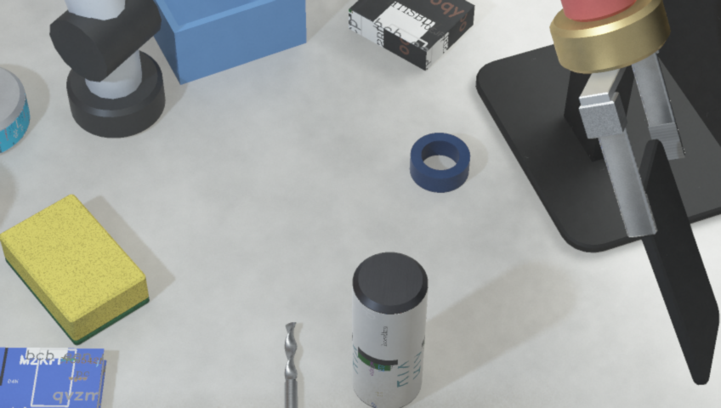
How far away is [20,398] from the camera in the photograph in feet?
3.950

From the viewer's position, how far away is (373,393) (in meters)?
1.200

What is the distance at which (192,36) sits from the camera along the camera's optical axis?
1.387 metres

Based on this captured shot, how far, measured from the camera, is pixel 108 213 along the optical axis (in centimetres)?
133.5

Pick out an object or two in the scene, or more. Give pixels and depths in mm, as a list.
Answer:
- phone (679, 265): 1054 mm

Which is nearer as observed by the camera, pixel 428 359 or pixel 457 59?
pixel 428 359

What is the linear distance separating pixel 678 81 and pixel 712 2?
0.321 ft

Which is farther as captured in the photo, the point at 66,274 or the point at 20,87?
the point at 20,87

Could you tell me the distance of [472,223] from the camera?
52.40 inches

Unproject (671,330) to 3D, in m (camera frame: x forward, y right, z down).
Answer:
(1.266, 0.242, 0.098)

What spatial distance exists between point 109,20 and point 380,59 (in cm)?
26.2

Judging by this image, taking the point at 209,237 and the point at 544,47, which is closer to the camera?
the point at 209,237

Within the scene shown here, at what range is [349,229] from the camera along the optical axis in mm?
1326

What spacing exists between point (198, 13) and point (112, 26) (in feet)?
0.601

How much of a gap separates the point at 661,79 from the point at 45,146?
1.851 feet

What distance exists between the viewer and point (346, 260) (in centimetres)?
130.6

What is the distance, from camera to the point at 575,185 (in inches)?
52.89

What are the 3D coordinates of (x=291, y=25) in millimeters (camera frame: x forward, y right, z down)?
(1431, -61, -157)
